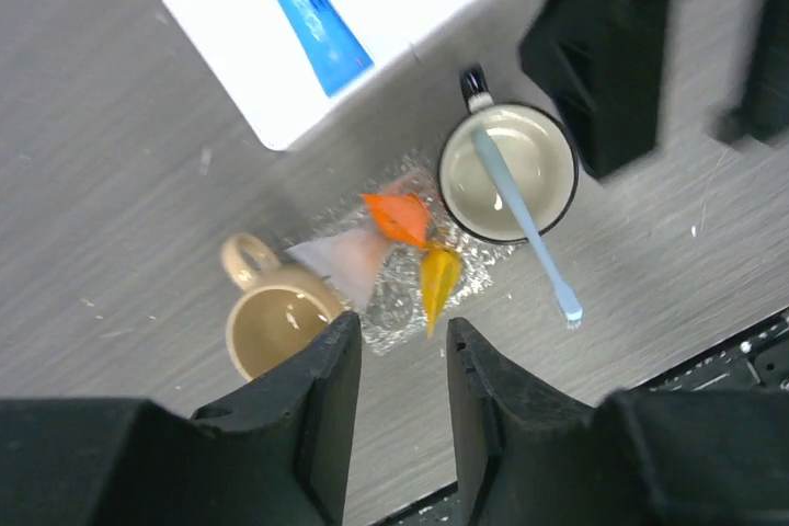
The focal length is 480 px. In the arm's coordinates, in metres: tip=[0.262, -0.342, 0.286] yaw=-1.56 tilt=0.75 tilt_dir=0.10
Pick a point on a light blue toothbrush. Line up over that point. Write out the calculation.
Light blue toothbrush: at (489, 153)
Spot straight below the gripper: (425, 266)
Gap right in the picture ≈ 0.041 m
Gap up in the picture ≈ 0.071 m
Picture right, in the arm's axes = (cos(yaw), sin(yaw)) = (cos(-1.56), sin(-1.56)) = (0.011, -1.000)
Picture up, in the arm's axes = (-sin(yaw), cos(yaw)) = (1.000, 0.011)
Move = gap right · picture right + gap up · picture up = 0.041 · (0.011, -1.000) + 0.071 · (1.000, 0.011) = (0.071, -0.040) m
New position = tip + move = (0.262, -0.342) + (0.071, -0.040) = (0.333, -0.382) m
Distance to move = √(0.071² + (-0.040)²) = 0.081 m
Lined up before the move (within 0.02 m)? 0.081 ≥ 0.02, so no
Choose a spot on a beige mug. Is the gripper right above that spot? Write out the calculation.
Beige mug: at (288, 306)
Spot straight below the gripper: (425, 266)
Gap right in the picture ≈ -0.127 m
Gap up in the picture ≈ -0.052 m
Picture right, in the arm's axes = (cos(yaw), sin(yaw)) = (cos(-1.56), sin(-1.56)) = (0.011, -1.000)
Picture up, in the arm's axes = (-sin(yaw), cos(yaw)) = (1.000, 0.011)
Move = gap right · picture right + gap up · picture up = -0.127 · (0.011, -1.000) + (-0.052) · (1.000, 0.011) = (-0.053, 0.126) m
New position = tip + move = (0.262, -0.342) + (-0.053, 0.126) = (0.209, -0.216) m
Distance to move = √((-0.053)² + 0.126²) = 0.137 m
Lined up (within 0.02 m)? 0.137 ≥ 0.02, so no
